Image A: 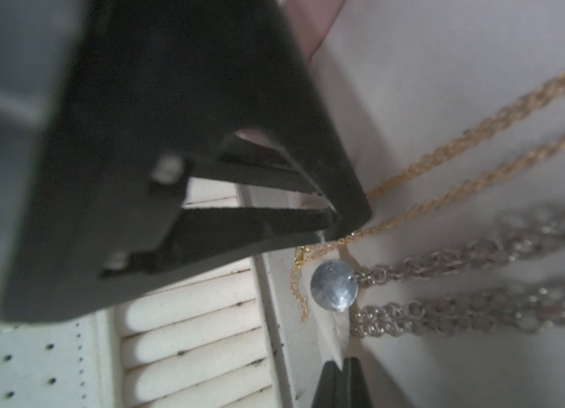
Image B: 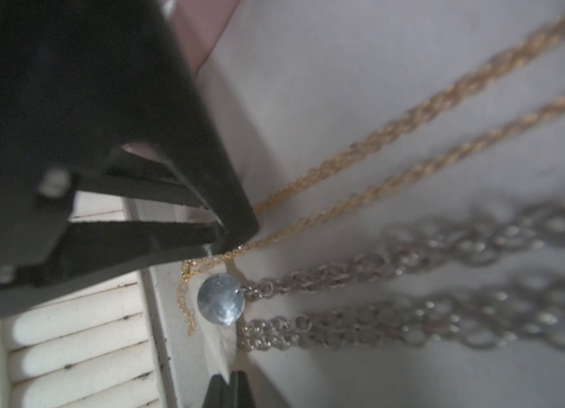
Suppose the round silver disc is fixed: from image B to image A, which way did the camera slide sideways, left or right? Left
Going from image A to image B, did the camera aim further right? Yes
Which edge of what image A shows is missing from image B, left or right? Left
